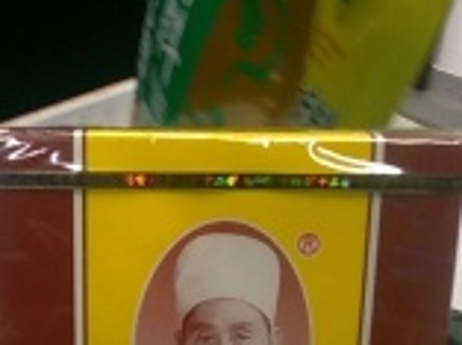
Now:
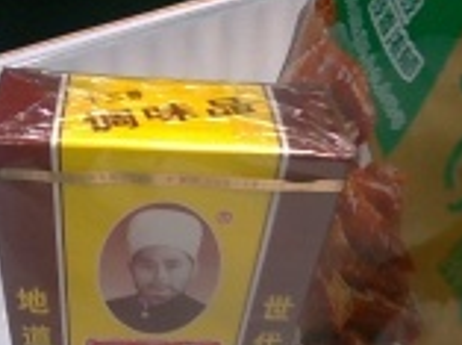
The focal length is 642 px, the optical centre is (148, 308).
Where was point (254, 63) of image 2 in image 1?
hidden
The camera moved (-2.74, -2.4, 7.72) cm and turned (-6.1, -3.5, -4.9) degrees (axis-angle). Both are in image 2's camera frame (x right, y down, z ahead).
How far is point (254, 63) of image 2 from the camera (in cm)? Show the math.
Match in image 1: hidden, so can't triangulate
Depth by eye ≈ 23.4 cm
